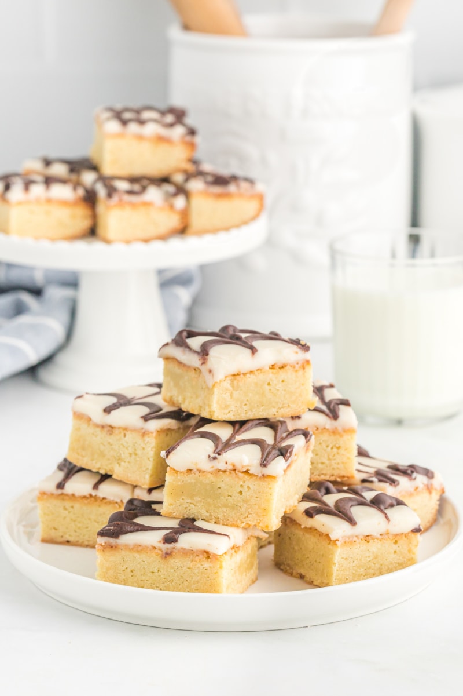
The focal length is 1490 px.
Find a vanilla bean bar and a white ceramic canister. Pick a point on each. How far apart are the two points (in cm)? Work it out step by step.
Vanilla bean bar: pixel (175, 553), depth ≈ 55.6 cm
White ceramic canister: pixel (297, 151), depth ≈ 90.0 cm
Gap in the image plane ≈ 20.4 cm
Depth gap = 90.0 - 55.6 = 34.4 cm
Distance = √(gap in the image plane² + depth gap²) = √(20.4² + 34.4²) = 40.0 cm
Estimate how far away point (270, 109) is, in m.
0.891
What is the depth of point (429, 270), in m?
0.775
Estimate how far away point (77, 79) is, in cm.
102.7
